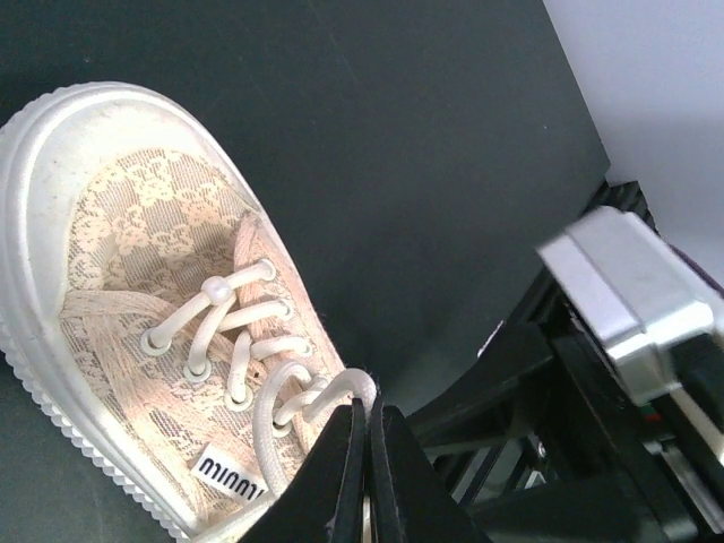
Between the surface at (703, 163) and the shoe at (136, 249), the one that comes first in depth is the shoe at (136, 249).
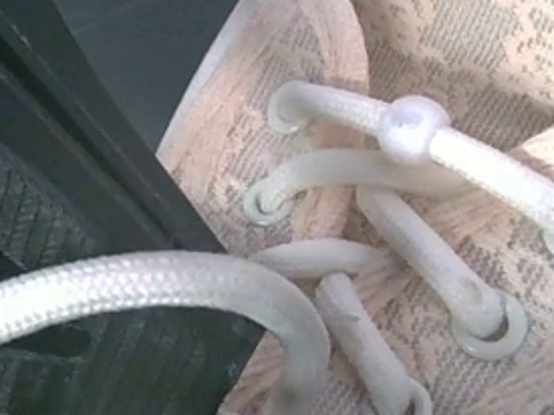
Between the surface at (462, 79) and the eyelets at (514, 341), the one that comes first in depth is the eyelets at (514, 341).
